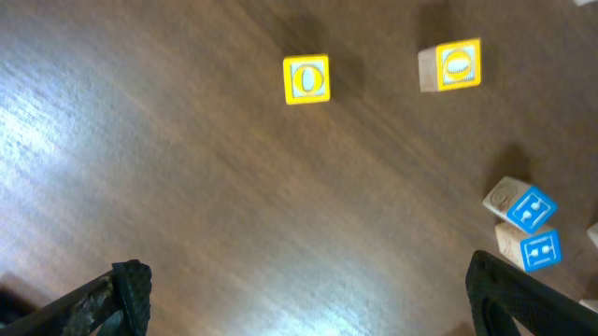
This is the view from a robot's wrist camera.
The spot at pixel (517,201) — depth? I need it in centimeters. Estimated at 23.3 centimeters.
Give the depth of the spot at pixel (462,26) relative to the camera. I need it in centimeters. Estimated at 23.1 centimeters.
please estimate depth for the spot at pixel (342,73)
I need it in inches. The spot at pixel (342,73) sits about 9.3 inches away.
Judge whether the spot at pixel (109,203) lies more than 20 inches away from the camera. No
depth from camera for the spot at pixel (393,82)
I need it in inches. Depth: 9.4 inches.
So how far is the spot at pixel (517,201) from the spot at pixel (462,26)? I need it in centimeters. Around 14.1 centimeters.
